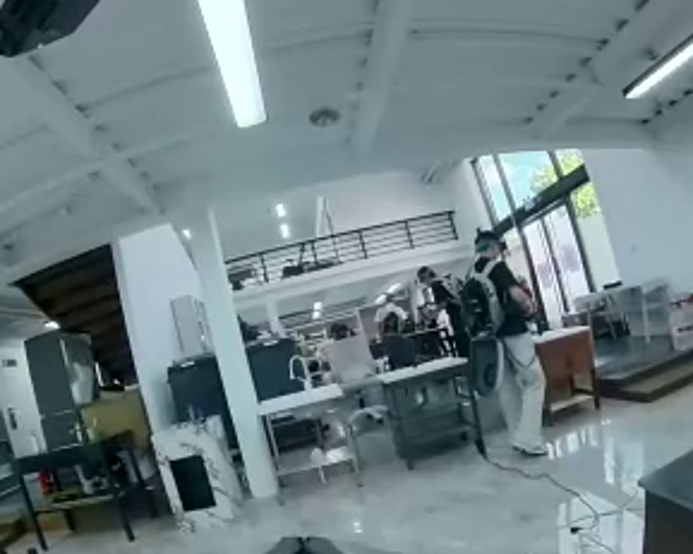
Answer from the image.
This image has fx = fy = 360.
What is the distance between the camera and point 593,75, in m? 2.72
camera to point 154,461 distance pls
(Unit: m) 2.85
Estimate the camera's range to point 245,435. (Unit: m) 2.71
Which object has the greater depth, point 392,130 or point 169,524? point 392,130
